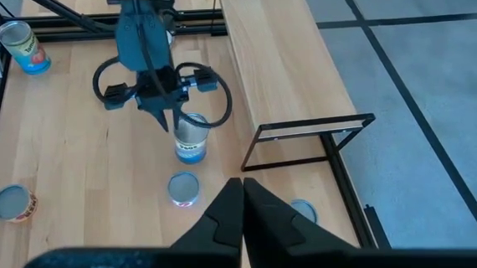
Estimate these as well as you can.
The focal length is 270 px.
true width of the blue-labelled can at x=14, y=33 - 64 millimetres
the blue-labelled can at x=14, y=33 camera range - 580 millimetres
